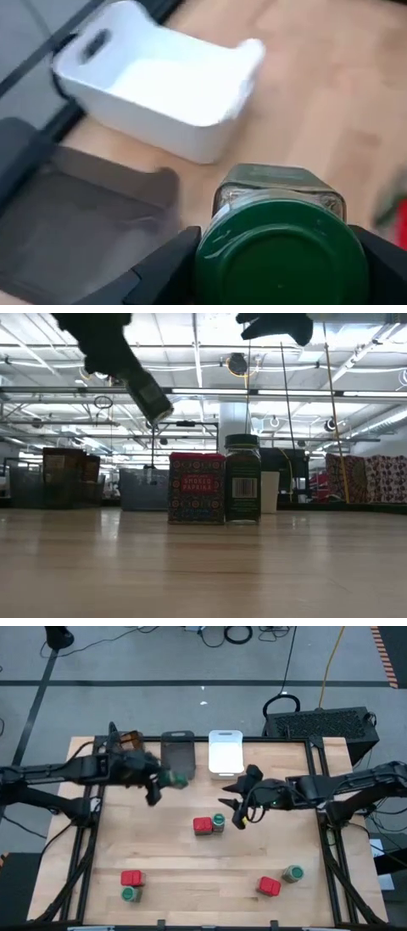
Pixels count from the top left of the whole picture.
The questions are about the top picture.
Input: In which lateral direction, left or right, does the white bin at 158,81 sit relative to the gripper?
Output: My answer: left.
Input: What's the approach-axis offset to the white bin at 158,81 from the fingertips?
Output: Approx. 37.0cm.
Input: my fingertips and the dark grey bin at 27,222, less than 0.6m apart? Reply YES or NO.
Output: YES.
